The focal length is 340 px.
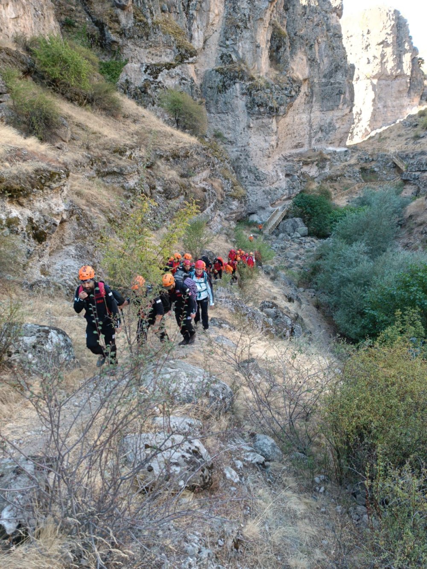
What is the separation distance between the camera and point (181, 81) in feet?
69.9

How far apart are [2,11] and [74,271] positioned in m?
11.4

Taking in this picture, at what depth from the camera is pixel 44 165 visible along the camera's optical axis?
27.3ft

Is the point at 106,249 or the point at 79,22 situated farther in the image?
the point at 79,22

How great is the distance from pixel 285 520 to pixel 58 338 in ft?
11.4

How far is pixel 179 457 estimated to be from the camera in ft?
9.57

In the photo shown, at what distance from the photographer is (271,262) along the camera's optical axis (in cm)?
1970

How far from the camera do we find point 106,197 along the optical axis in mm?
10703

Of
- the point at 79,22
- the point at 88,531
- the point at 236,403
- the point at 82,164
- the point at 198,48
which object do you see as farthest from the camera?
the point at 198,48

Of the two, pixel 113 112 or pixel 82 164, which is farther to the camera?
pixel 113 112

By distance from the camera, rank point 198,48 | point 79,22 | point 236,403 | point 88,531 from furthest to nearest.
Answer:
point 198,48 > point 79,22 > point 236,403 > point 88,531

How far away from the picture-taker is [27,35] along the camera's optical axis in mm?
13625

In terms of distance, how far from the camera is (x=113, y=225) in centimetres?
820

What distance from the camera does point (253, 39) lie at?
961 inches

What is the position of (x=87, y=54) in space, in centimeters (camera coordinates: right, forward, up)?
(-597, 1598, 1086)

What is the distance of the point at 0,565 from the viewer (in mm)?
1863

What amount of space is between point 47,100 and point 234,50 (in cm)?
1884

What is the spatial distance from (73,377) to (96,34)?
20648 millimetres

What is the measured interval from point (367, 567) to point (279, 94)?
28670 mm

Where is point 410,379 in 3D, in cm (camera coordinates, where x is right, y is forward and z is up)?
(210, 360, -101)

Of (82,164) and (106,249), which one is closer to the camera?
(106,249)

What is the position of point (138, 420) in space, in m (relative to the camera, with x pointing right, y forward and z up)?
(-0.59, 2.70, -1.08)

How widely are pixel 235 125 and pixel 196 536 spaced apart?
2634cm
